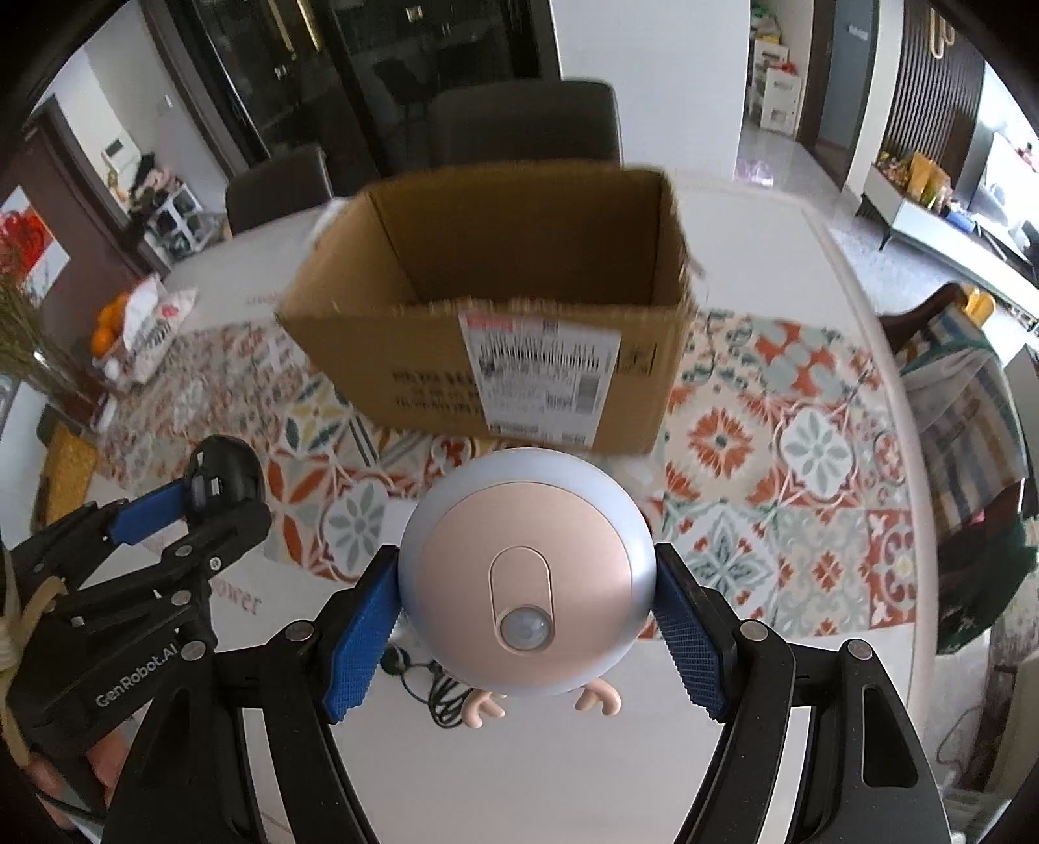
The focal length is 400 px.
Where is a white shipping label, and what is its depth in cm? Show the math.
Position in the image: (543, 376)
Edges: (473, 369), (607, 390)
Apparent span = √((607 - 473)² + (390 - 369)²) = 136 px
Physical span ≈ 7.3 cm
Distance from the camera = focal length · physical span / apparent span = 400 · 7.3 / 136 = 21.5 cm
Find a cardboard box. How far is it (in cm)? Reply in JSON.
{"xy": [550, 276], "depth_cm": 31.8}
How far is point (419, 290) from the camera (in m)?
0.36
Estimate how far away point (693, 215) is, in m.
0.41
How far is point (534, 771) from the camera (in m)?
0.20
